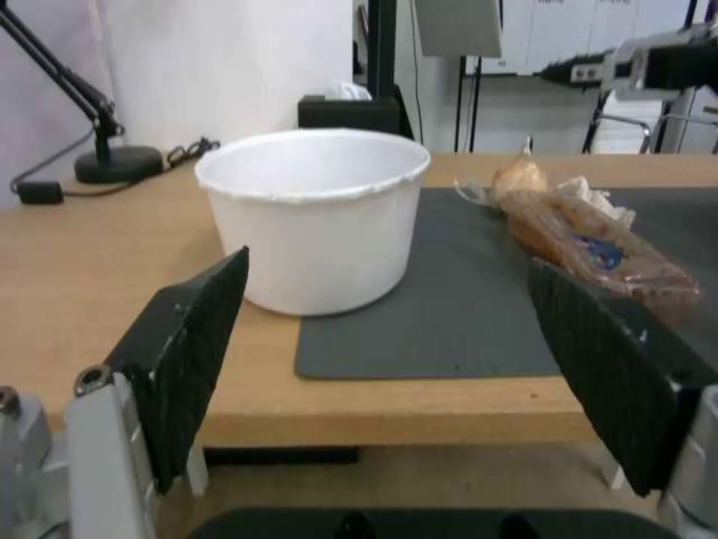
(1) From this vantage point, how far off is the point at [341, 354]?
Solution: Roughly 29.4 centimetres.
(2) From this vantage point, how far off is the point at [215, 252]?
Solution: Roughly 43.7 centimetres.
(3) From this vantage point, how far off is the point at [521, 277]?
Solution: Roughly 38.9 centimetres.
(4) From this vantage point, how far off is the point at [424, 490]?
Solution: Roughly 109.1 centimetres.
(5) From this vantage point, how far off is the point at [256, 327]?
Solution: Roughly 32.4 centimetres.
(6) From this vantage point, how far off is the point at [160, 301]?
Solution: Roughly 9.3 centimetres.
